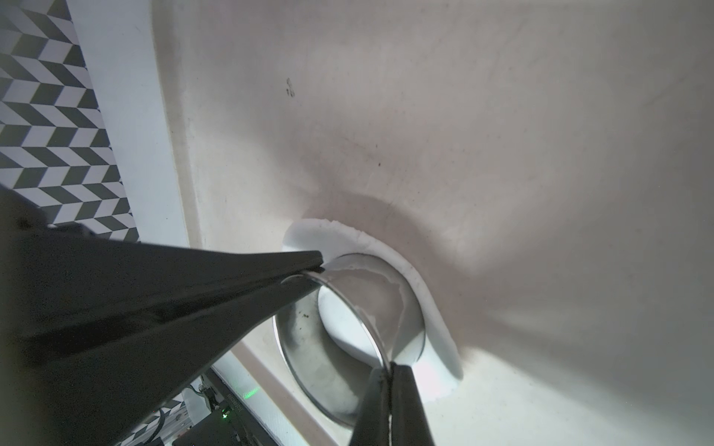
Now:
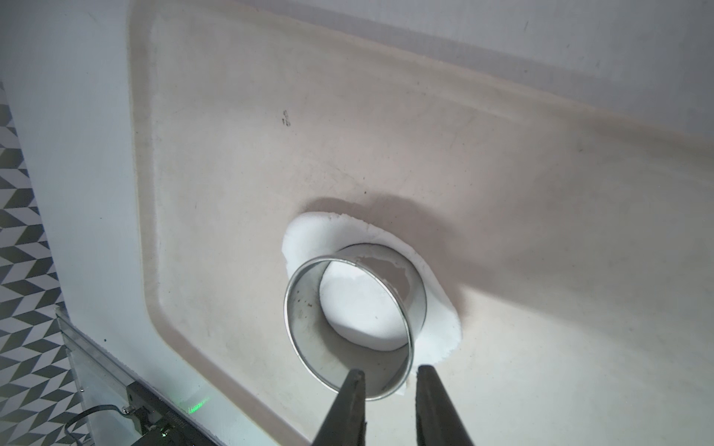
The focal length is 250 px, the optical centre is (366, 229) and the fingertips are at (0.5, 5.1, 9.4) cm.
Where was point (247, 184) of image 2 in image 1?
[262, 171]
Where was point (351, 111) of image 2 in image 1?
[355, 60]
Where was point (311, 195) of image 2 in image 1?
[322, 176]
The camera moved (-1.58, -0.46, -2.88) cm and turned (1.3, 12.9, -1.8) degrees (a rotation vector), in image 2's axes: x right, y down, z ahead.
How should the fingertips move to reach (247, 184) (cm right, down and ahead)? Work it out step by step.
Match in image 1: (262, 171)
Lens distortion: small
Corrected for the turn = (262, 171) rotated by (-1.3, -12.9, 1.8) degrees = (191, 165)
Parallax in x = 191 - 247 = -56 px
Pixels from centre = 191 - 366 = -175 px
Depth = (focal length · move right - pixels from centre · move ahead) / parallax = (250 · (-1.58) - (-175) · (-2.88)) / (-56) = (-395 - 504) / (-56) = -899 / (-56) = 16.1 cm
Right of the camera ≈ -7.7 cm
Down from the camera ≈ -2.7 cm
Offset = (right, down, depth) - fingertips = (-7.7, -2.7, 16.1) - (0.5, 5.1, 9.4) = (-8.2, -7.8, 6.7) cm
Between the fingers? no
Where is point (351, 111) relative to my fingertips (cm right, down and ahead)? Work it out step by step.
Match in image 1: (355, 60)
Lens distortion: small
Corrected for the turn = (355, 60) rotated by (-1.3, -12.9, 1.8) degrees = (303, 62)
Parallax in y = 62 - 111 = -49 px
Pixels from centre = 62 - 229 = -167 px
Depth = (focal length · move down - pixels from centre · move ahead) / parallax = (250 · (-0.46) - (-167) · (-2.88)) / (-49) = (-115 - 480.96) / (-49) = -595.96 / (-49) = 12.2 cm
Right of the camera ≈ -0.7 cm
Down from the camera ≈ -5.4 cm
Offset = (right, down, depth) - fingertips = (-0.7, -5.4, 12.2) - (0.5, 5.1, 9.4) = (-1.2, -10.5, 2.8) cm
Between the fingers? no
